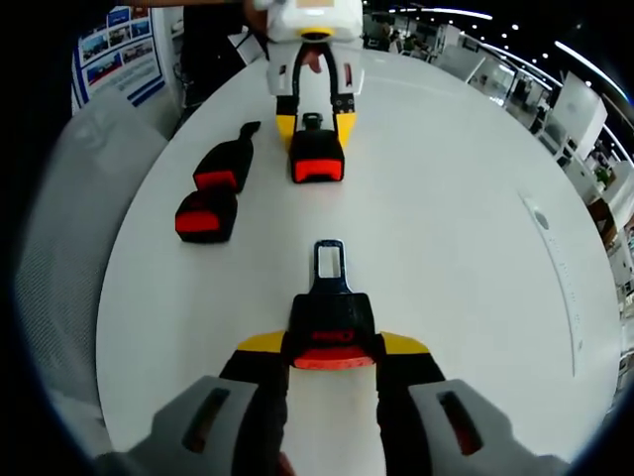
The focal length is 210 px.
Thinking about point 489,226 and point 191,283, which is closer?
point 191,283

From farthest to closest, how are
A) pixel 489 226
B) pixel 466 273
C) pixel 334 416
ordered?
pixel 489 226 > pixel 466 273 > pixel 334 416

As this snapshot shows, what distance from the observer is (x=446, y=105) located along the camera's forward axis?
1.243 feet

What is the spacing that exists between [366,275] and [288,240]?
6.7cm

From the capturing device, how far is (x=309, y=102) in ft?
1.041

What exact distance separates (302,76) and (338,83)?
15.59 inches

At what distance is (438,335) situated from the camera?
12.8 centimetres

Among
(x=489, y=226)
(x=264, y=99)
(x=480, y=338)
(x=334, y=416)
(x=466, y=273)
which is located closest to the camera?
(x=334, y=416)

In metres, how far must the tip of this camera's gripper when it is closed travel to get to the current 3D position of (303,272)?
0.053

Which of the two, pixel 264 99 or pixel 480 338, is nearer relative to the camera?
pixel 480 338

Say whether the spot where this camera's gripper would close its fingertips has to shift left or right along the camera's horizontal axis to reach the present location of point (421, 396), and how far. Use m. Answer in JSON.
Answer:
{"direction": "right", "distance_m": 0.029}

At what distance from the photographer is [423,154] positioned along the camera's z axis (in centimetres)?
24.0

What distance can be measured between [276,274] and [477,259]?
0.182 meters

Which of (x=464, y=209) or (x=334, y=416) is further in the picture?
(x=464, y=209)

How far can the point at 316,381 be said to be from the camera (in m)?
0.114

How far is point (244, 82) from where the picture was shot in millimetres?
432

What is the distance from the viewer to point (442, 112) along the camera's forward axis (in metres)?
0.343

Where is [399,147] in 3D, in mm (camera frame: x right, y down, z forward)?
(100, -125, 244)

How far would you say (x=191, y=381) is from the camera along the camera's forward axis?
0.345ft

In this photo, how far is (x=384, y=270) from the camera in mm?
156

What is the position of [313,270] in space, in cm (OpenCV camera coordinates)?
(-0.8, 2.0, 15.2)

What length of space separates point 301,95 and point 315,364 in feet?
1.413

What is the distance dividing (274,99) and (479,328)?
462mm

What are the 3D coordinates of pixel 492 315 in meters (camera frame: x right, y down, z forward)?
(0.148, 0.065, 0.131)

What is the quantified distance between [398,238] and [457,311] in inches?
3.16

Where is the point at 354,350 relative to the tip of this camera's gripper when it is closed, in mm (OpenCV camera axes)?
(12, -3, -23)

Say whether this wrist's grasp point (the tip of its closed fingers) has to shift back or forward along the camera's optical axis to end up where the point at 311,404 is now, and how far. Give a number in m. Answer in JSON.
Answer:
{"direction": "back", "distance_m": 0.020}
